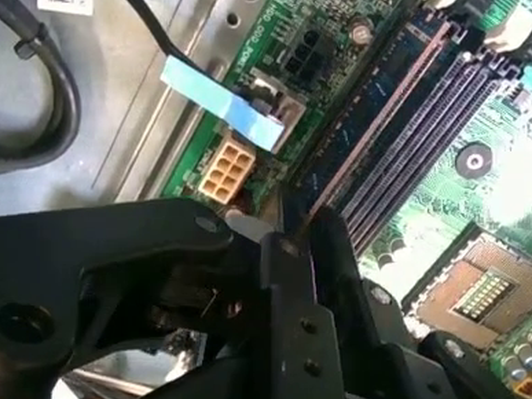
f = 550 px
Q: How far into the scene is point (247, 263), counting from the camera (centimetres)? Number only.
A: 11.3
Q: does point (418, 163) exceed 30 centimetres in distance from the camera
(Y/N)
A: N.
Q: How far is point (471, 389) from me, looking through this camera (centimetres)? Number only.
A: 10.0
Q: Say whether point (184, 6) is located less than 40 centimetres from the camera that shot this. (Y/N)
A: Y.
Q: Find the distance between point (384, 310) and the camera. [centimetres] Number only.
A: 11.3
